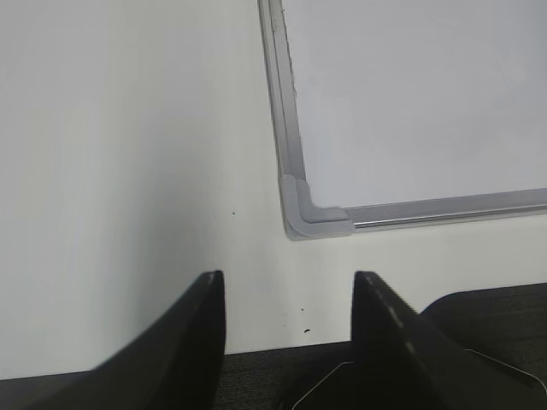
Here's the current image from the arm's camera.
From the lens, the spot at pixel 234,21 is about 35.9 cm away.
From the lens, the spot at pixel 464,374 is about 7.0 cm away.
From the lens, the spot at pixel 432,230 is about 31.9 cm away.
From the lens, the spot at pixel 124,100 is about 33.6 cm away.
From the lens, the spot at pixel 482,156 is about 33.2 cm away.
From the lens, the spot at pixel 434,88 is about 34.6 cm away.
